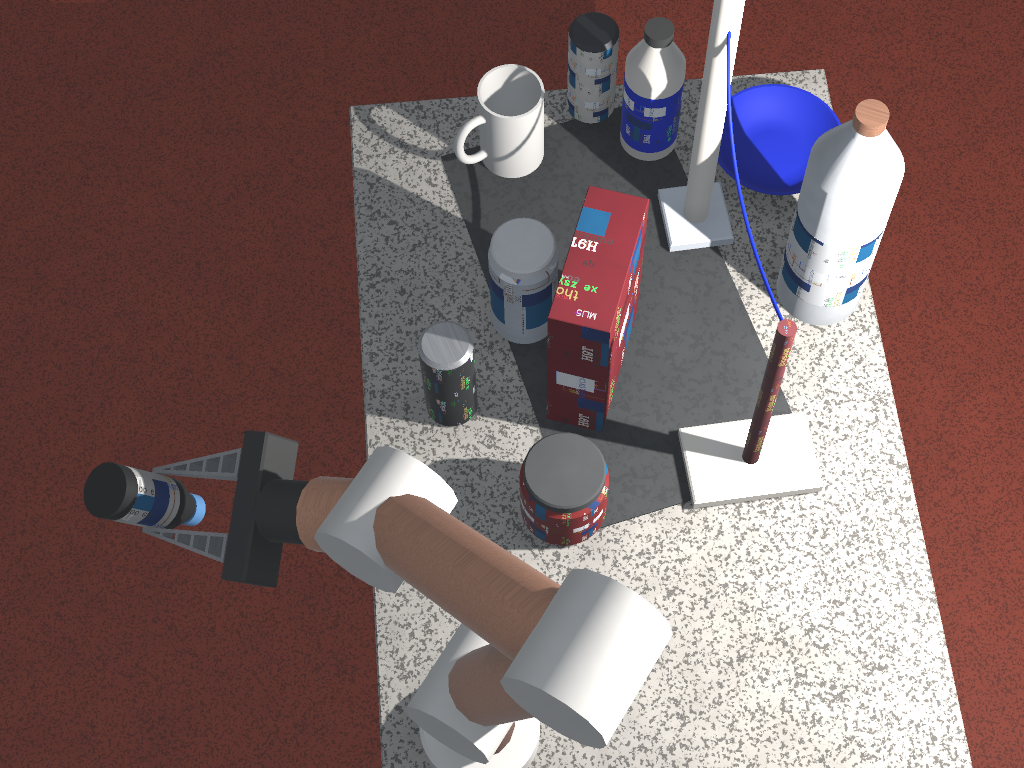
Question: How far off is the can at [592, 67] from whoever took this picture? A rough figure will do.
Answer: The z-distance from the camera to the can at [592, 67] is 6ft.

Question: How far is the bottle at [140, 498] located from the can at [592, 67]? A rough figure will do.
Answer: The distance from the bottle at [140, 498] to the can at [592, 67] is 2ft.

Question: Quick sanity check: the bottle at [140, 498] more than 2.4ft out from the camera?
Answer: Yes

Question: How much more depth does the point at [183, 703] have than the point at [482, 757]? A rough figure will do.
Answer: With the point at [482, 757] set to zero depth, the point at [183, 703] sits at 3ft.

